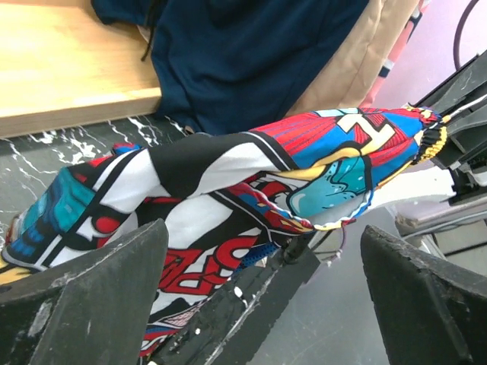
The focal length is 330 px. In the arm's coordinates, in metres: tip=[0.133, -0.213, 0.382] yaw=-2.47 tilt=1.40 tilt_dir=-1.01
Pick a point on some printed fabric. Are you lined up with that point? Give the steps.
Printed fabric: pixel (266, 184)
Spot straight below the gripper: (186, 263)
Offset right in the image ≈ 0.007 m
Offset up in the image ≈ 0.026 m
Image right, in the arm's axes = (cos(yaw), sin(yaw)) = (cos(-2.47), sin(-2.47)) = (-0.783, -0.622)
Image up, in the arm's axes = (-sin(yaw), cos(yaw)) = (0.622, -0.783)
Move = offset right × image right + offset up × image up = 0.007 × (-0.783, -0.622) + 0.026 × (0.622, -0.783) = (0.011, -0.025) m
Goal = tip + move = (0.133, -0.213) + (0.011, -0.025) = (0.144, -0.238) m
Distance to move = √(0.011² + (-0.025)²) = 0.027 m
Lined up (within 0.02 m)? 0.027 ≥ 0.02, so no
